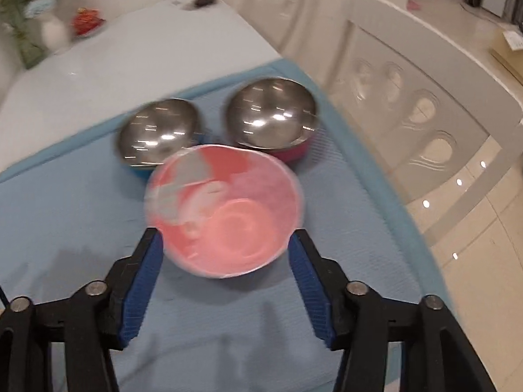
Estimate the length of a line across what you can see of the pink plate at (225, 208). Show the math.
Actual size ~ 15.1 cm
Opposite edges: (146, 211), (302, 211)
Apparent size = 302 - 146 = 156 px
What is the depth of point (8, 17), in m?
0.584
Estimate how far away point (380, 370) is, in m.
0.042
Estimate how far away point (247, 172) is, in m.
0.308
